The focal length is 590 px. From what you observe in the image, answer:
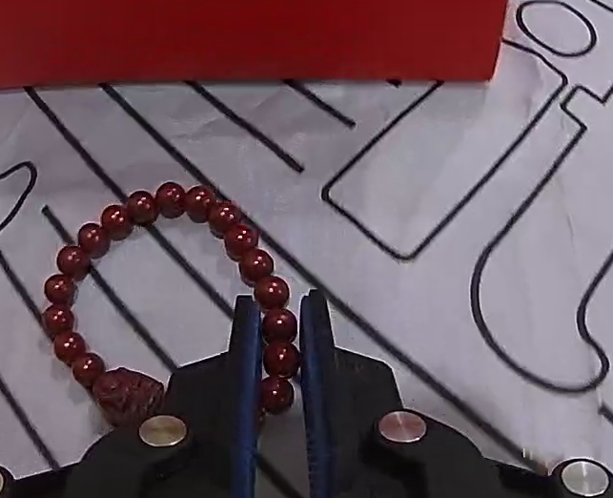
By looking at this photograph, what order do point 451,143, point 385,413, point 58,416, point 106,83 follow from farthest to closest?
1. point 106,83
2. point 451,143
3. point 58,416
4. point 385,413

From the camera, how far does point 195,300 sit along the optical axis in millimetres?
136

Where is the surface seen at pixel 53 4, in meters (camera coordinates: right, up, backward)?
(-0.067, 0.063, -0.136)

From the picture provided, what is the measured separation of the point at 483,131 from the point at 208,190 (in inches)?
2.85

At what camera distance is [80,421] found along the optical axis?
0.125 metres

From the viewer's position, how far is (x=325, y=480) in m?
0.076

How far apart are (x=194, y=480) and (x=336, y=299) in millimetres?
64

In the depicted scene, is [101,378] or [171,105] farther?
[171,105]

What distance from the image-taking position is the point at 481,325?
0.125 m

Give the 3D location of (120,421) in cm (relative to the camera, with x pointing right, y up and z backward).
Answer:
(-4.0, -3.9, -12.2)

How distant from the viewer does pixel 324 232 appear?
0.140 metres

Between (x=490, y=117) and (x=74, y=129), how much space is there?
4.66 inches

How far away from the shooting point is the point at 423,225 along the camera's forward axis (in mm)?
137

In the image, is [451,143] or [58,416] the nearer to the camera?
[58,416]

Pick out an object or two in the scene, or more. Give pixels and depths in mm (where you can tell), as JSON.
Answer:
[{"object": "red box", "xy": [183, 5], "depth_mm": 134}, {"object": "dark red bead bracelet", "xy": [126, 253]}]

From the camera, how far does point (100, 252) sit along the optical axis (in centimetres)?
14.3

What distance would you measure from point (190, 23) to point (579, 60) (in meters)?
0.111

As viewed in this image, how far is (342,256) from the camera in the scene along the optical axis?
0.136 meters
